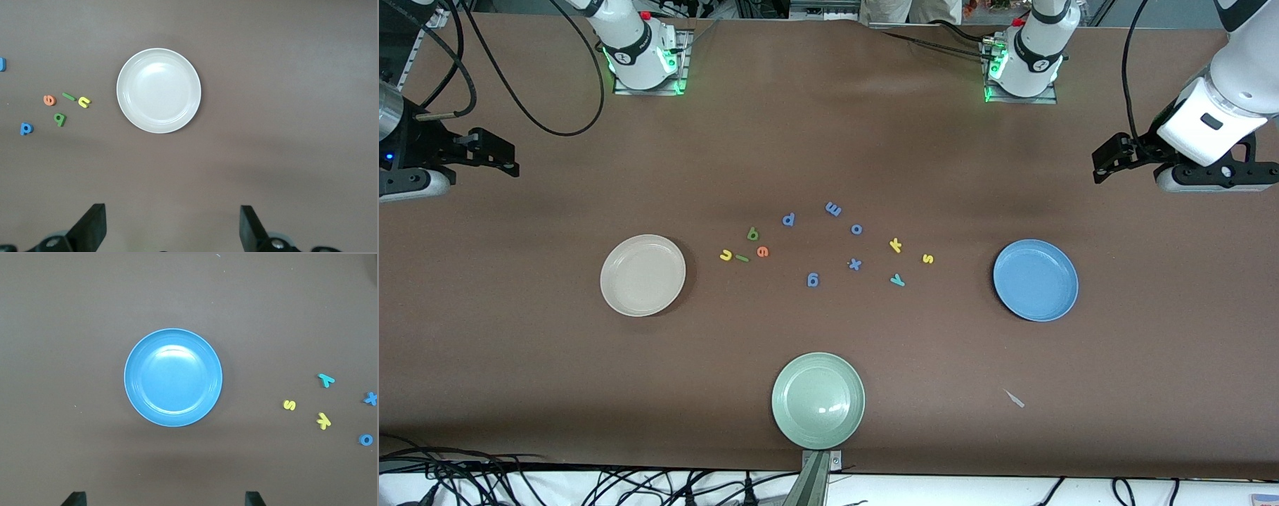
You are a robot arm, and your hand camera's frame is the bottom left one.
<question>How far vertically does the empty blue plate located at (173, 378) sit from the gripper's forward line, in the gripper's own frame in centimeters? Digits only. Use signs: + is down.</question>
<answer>-6.3</answer>
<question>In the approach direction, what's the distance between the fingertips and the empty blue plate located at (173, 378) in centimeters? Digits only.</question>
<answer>39.9</answer>
